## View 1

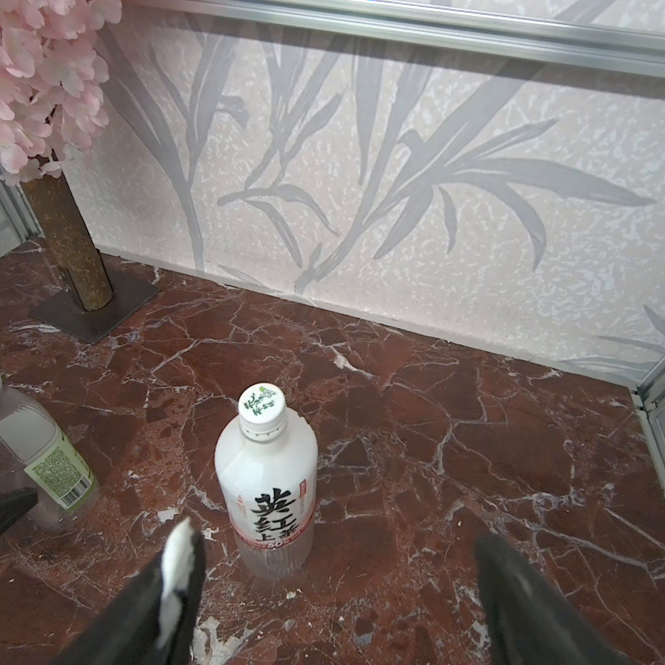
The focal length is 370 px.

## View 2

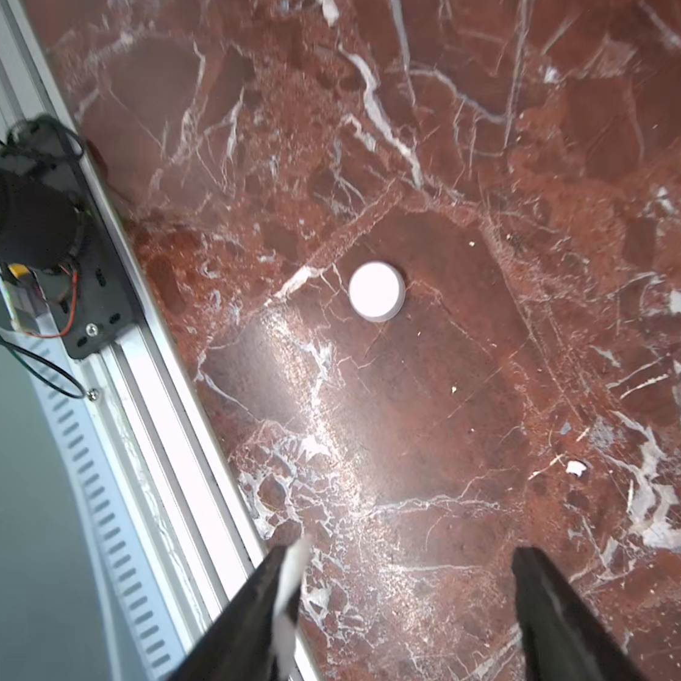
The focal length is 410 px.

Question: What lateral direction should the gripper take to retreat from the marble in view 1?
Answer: left

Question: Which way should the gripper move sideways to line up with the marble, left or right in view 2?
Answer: right

